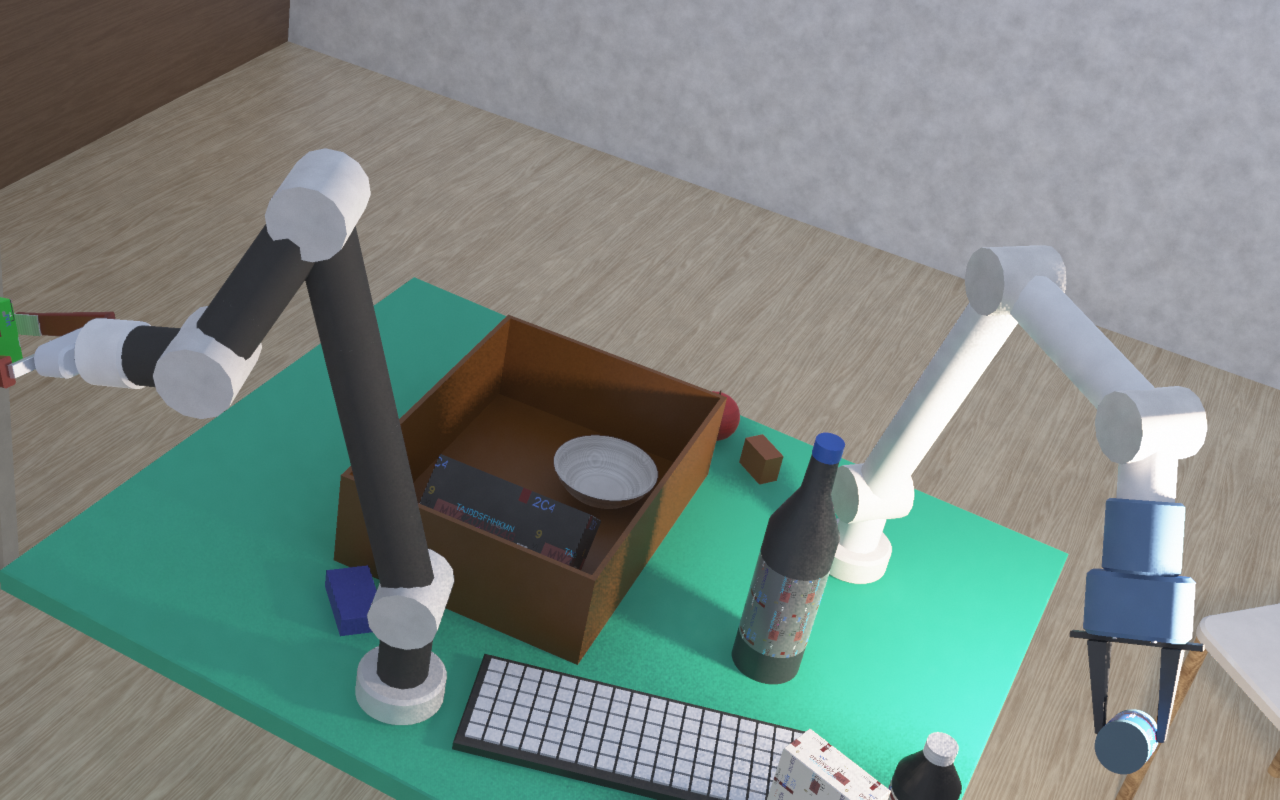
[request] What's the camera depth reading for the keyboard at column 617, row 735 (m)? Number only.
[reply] 1.61
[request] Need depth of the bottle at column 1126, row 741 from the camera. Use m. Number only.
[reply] 1.41
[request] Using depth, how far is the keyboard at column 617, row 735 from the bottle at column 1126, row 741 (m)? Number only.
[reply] 0.49
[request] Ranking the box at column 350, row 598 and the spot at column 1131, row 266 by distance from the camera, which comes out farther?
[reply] spot at column 1131, row 266
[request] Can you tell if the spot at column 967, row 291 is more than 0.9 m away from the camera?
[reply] Yes.
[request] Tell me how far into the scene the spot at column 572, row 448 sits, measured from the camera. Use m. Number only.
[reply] 1.96
